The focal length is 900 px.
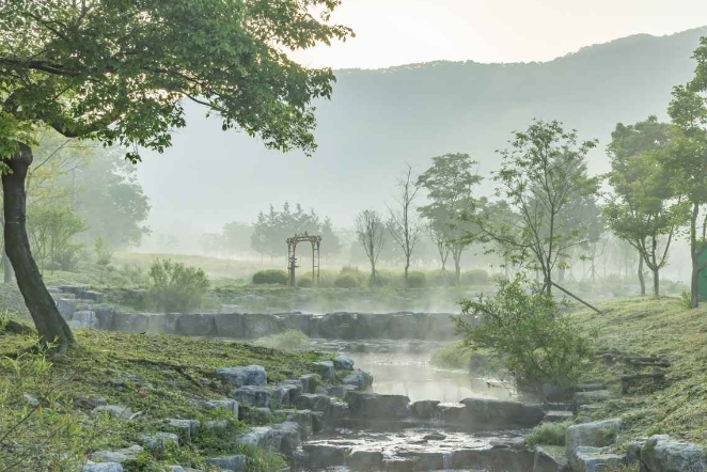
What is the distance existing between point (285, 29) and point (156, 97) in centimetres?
360

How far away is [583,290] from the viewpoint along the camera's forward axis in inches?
1929

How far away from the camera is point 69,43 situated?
12.3 metres

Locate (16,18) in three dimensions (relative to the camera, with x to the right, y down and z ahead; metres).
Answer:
(-5.07, -3.27, 13.33)

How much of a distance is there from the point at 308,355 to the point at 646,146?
22.2m

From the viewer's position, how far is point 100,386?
10.9 metres

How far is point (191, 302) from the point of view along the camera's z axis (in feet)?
106

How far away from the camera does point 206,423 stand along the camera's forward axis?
10653mm

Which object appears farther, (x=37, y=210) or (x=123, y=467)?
(x=37, y=210)

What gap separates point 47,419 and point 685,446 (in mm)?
5691

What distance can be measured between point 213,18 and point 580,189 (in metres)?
15.6

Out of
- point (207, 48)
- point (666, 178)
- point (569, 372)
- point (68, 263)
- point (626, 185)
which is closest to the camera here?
point (207, 48)

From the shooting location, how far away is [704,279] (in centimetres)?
2600

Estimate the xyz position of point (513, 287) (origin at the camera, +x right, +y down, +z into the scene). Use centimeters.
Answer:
(281, 91, 1592)

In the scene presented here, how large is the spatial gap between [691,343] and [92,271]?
30793mm

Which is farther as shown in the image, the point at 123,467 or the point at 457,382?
the point at 457,382

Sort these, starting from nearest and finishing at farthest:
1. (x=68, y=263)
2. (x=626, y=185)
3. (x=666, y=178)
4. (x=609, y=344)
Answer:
1. (x=609, y=344)
2. (x=666, y=178)
3. (x=626, y=185)
4. (x=68, y=263)

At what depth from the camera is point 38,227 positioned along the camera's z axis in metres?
37.3

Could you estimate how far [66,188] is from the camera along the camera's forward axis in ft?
138

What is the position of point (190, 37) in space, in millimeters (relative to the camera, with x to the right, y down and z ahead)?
(-2107, -2561, 11558)

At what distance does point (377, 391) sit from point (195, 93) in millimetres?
8410

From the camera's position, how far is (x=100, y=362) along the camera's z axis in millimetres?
12297

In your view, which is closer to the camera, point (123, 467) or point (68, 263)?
point (123, 467)
